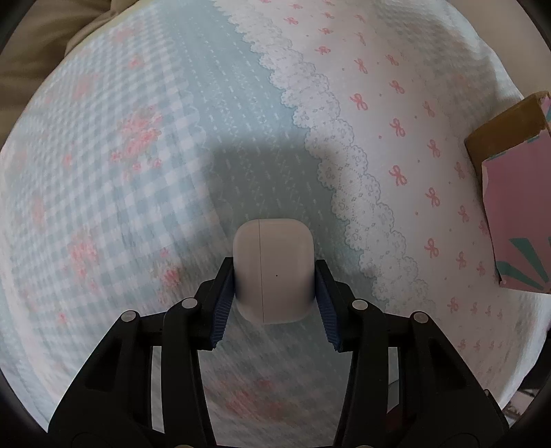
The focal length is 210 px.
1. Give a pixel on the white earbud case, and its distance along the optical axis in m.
(x=273, y=271), 0.110 m
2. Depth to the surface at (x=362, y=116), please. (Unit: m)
Looks like 0.152 m.
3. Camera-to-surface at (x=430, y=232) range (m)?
I'd say 0.139 m.
